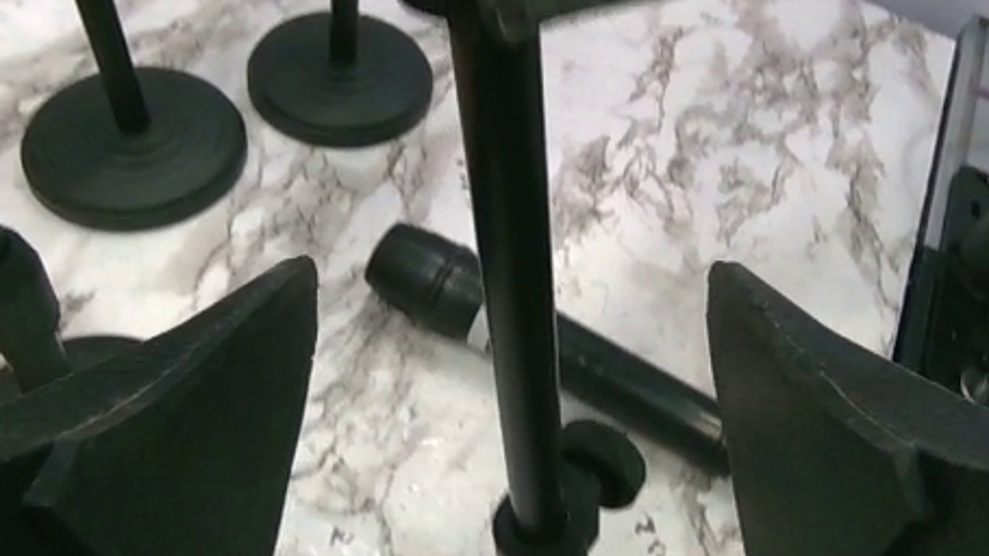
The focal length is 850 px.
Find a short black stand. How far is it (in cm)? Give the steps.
Position in the image: (131, 150)
Edge pixels: (37, 198), (165, 70)
Size in the image = sqrt((165 - 37)^2 + (198 - 70)^2) = 181 px
Physical size ≈ 10.0 cm
Depth = focal length * physical size / size in the image = 850 * 10.0 / 181 = 47.0 cm
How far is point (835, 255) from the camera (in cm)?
52.7
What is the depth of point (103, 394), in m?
0.088
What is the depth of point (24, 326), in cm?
26.6
